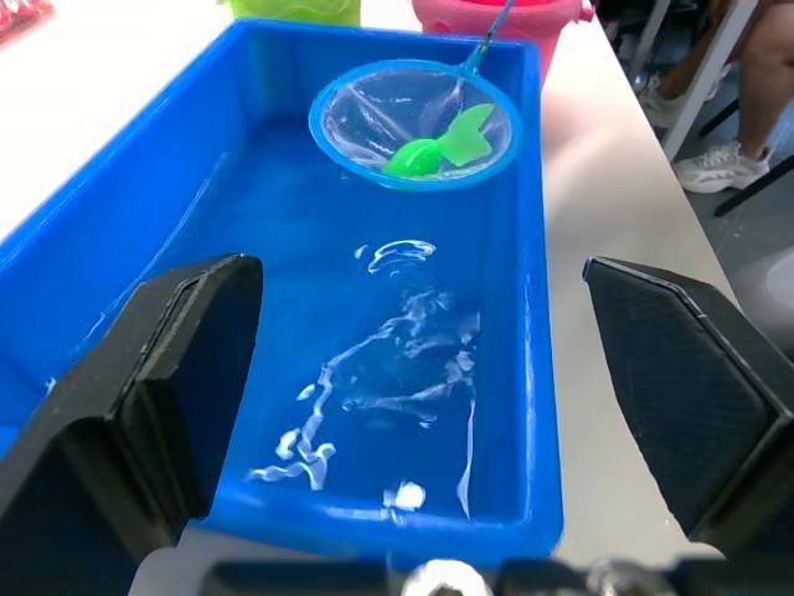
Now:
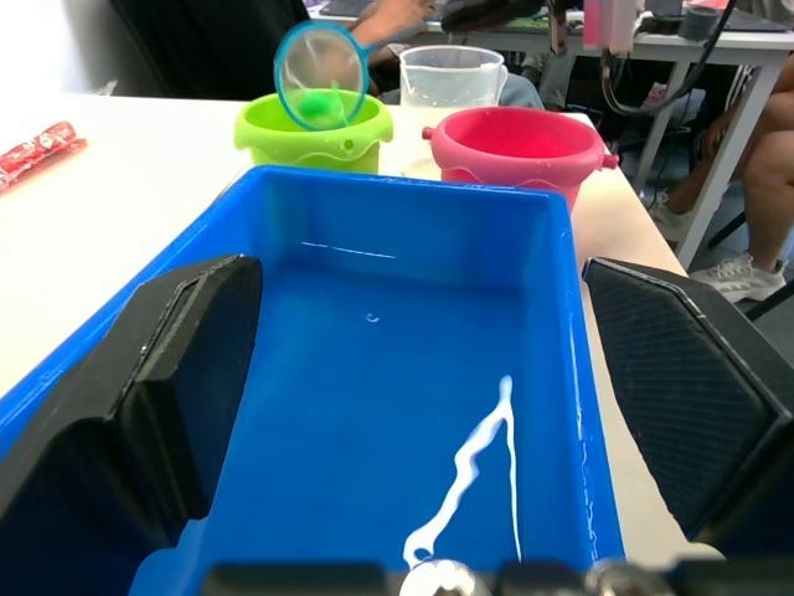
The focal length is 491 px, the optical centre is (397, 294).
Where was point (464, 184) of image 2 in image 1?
[442, 35]
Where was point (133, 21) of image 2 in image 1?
out of view
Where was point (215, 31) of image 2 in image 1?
out of view
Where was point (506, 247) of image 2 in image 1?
hidden
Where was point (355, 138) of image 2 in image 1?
out of view
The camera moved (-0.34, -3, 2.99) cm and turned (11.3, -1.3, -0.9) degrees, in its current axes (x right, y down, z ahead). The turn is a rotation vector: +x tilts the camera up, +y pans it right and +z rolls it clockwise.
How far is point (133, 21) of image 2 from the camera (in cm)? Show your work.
Same point in image 1: out of view, so can't triangulate
Depth by eye ≈ 88.8 cm
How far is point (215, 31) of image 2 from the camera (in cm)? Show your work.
Same point in image 1: out of view, so can't triangulate
Depth by eye ≈ 88.8 cm
